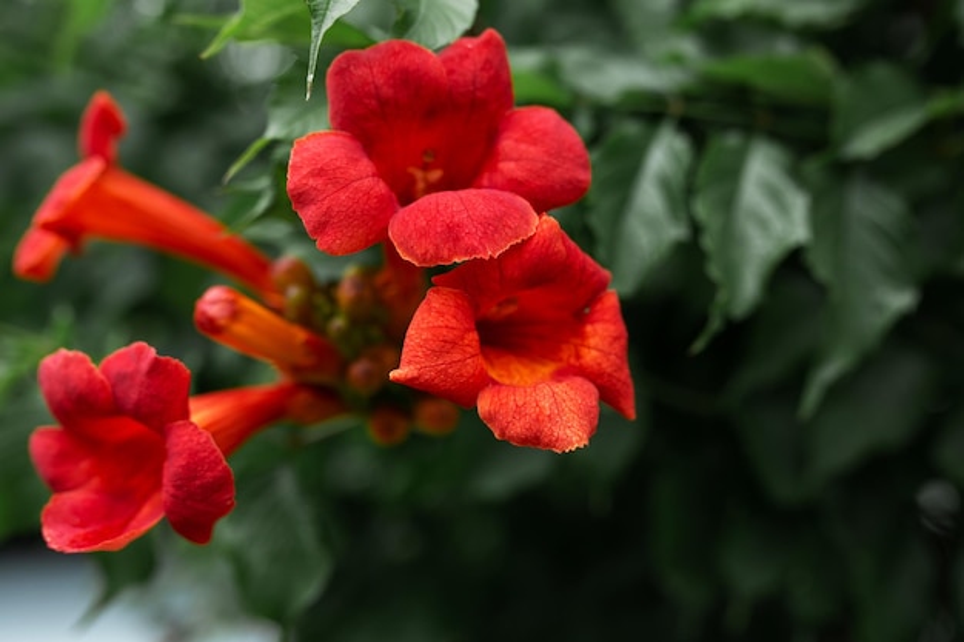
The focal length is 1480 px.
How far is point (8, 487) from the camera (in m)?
0.355
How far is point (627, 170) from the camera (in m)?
0.310
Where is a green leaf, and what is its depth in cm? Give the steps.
Position in the image: (856, 276)
Opposite edges: (807, 414), (872, 180)
Size in pixels = sqrt((872 - 807)^2 + (414 - 180)^2) = 243 px
True size ≈ 5.2 cm
Distance from the camera = focal length * true size / size in pixels = 1480 * 5.2 / 243 = 31.7 cm
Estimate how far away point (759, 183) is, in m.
0.315
